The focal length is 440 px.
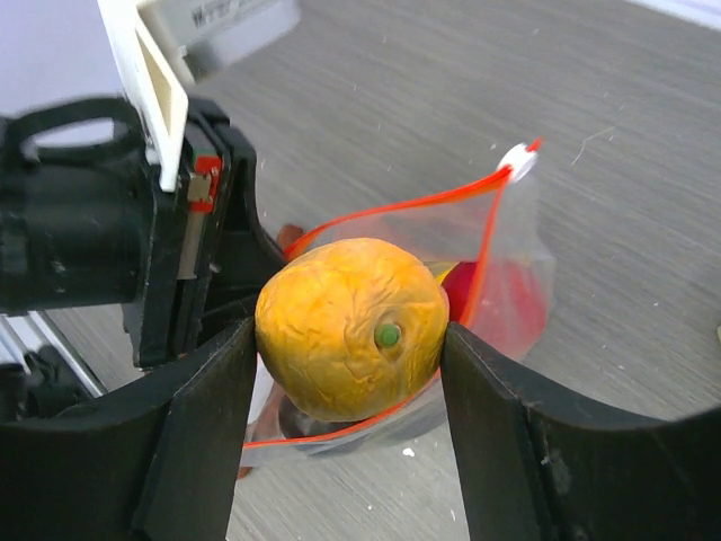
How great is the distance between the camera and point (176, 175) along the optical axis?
0.137m

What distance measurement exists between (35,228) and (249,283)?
3.51 inches

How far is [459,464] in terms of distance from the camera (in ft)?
0.401

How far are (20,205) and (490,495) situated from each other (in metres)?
0.155

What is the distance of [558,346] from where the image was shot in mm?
403

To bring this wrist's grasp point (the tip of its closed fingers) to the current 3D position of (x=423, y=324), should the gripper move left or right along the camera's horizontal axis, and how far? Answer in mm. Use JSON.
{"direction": "right", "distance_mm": 22}

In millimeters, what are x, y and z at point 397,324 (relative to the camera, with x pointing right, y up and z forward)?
(12, -13, 124)

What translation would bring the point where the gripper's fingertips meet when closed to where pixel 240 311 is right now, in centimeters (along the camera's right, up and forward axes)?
(-5.3, 0.0, 6.5)

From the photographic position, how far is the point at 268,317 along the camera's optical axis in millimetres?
128

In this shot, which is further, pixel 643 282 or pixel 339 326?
pixel 643 282

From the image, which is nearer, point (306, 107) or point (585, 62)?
point (585, 62)

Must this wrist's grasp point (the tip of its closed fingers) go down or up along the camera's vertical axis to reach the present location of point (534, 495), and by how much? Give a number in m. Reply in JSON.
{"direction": "down", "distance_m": 0.018}

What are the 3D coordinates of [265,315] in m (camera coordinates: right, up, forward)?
(-0.026, -0.012, 0.130)

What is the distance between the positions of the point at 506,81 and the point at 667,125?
16.3cm

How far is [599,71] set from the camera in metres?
0.454

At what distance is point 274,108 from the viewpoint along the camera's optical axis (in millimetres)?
562

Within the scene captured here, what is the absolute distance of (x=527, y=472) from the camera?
0.074 metres

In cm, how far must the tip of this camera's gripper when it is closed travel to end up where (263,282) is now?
7.8

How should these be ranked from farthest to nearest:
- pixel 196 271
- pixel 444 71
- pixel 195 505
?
pixel 444 71 > pixel 196 271 > pixel 195 505

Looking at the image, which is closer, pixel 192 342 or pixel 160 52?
pixel 160 52

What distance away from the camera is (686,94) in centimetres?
42.4

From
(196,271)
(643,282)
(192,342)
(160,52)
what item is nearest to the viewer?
(160,52)

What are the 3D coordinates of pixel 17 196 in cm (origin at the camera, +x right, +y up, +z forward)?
(-10.5, 2.5, 13.6)

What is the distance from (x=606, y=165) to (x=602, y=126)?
0.042m

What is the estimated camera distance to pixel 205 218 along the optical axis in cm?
15.1

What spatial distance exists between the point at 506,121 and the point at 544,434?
46.4cm

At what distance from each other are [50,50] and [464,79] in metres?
0.527
